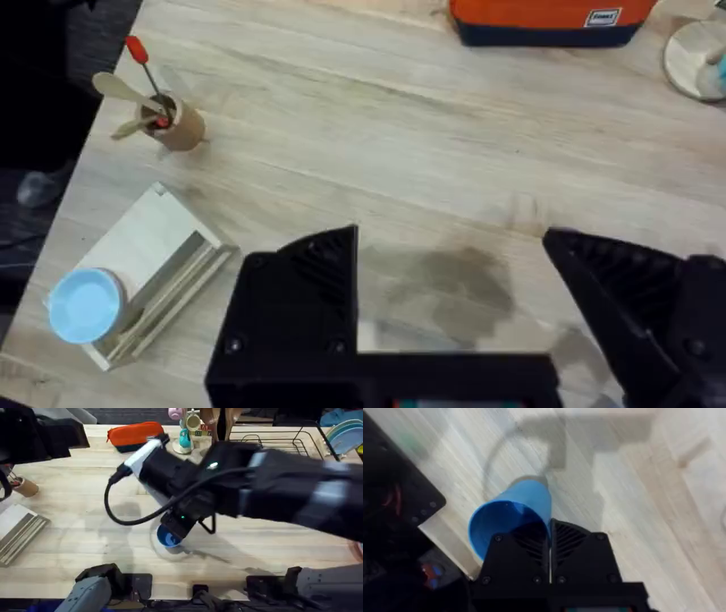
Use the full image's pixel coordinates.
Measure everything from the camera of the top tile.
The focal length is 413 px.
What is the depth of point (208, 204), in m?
0.52
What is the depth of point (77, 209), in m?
0.54
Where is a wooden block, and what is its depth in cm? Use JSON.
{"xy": [153, 272], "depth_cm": 45.4}
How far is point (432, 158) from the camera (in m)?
0.51
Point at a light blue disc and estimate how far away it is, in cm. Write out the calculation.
Location: (84, 305)
Opposite edges: (47, 305), (125, 305)
Size in pixels = 125 - 47 = 78 px
Actual size ≈ 8.0 cm
Distance from the camera = focal length × actual size / size in pixels = 413 × 8.0 / 78 = 42.4 cm
